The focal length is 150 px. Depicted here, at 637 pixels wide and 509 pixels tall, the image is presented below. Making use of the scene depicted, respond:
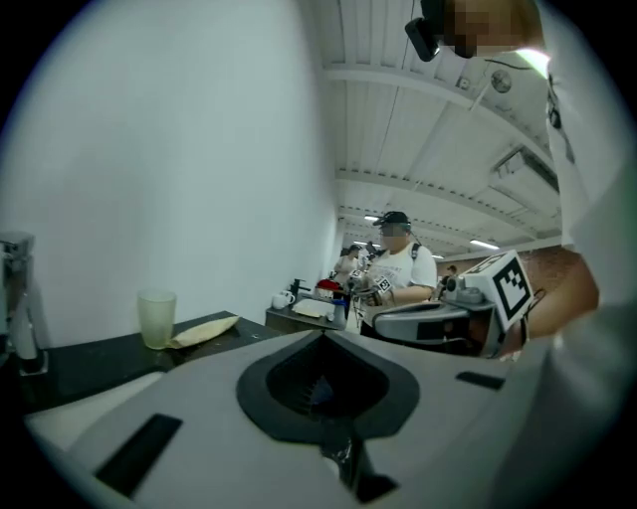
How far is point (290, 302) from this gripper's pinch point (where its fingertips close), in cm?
100.6

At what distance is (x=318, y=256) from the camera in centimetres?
228.8

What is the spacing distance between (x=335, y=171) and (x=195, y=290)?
305.4 cm

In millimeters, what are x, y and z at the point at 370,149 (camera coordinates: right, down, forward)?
(815, -1698, 2059)

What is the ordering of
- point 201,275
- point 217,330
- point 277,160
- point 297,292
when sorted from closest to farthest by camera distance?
point 217,330 < point 201,275 < point 277,160 < point 297,292

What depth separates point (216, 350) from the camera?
0.24m

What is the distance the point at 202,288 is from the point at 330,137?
2.33 metres

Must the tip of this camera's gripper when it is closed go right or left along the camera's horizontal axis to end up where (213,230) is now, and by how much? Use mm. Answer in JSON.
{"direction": "left", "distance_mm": 333}

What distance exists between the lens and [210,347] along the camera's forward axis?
0.24 meters

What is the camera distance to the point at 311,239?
168.2 cm

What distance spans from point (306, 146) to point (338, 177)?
6.342 ft

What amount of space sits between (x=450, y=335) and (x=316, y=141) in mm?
1594

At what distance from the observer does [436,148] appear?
1.58m

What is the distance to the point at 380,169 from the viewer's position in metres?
2.48

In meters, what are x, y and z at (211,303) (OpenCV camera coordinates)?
(-0.360, 0.162, 0.423)

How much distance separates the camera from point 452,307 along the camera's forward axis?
0.454 ft

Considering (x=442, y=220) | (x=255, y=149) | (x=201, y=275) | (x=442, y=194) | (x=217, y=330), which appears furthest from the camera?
(x=442, y=220)

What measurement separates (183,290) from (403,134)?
2.65m

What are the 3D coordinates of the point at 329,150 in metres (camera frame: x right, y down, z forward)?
(0.142, -1.483, 1.877)

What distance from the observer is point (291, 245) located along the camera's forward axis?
111.3 centimetres

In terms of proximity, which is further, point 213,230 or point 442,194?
point 442,194

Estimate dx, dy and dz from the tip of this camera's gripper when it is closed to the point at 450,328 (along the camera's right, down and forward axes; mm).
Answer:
(127, 23, 7)

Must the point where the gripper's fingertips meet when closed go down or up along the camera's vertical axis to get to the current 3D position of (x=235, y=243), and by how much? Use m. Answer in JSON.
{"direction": "up", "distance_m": 0.097}

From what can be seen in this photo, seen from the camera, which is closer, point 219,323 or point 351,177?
point 219,323

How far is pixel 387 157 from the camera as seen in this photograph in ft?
6.99

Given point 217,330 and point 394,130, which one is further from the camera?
point 394,130

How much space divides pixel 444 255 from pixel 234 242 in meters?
5.67
